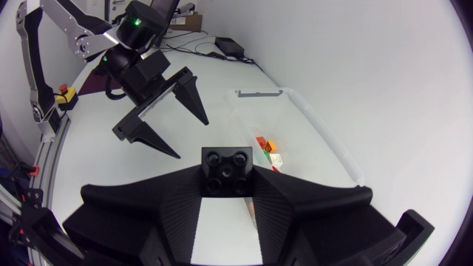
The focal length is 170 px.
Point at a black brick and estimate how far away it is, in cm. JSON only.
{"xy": [228, 164], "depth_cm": 9.5}
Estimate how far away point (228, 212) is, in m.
0.321
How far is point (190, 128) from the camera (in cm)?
47.4
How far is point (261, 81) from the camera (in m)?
0.783
